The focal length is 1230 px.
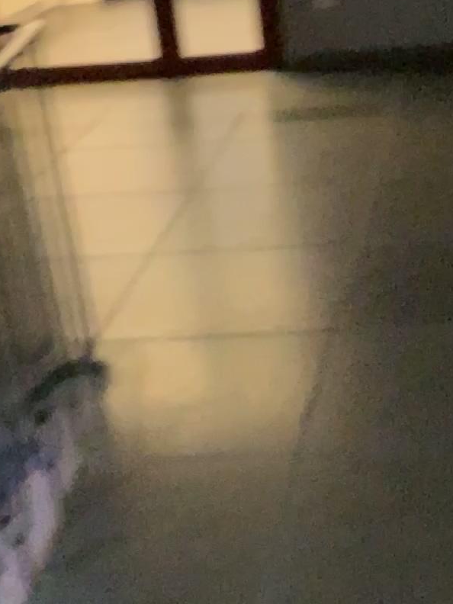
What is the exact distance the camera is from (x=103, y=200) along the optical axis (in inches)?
186

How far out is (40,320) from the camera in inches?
125

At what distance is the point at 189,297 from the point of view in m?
3.71

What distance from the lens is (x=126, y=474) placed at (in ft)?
9.12

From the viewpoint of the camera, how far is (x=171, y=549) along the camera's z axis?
97.1 inches

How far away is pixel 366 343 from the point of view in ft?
10.6

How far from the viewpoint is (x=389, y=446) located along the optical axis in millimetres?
2725

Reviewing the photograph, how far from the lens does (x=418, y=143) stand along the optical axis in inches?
195

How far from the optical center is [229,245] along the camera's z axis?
4.08 m
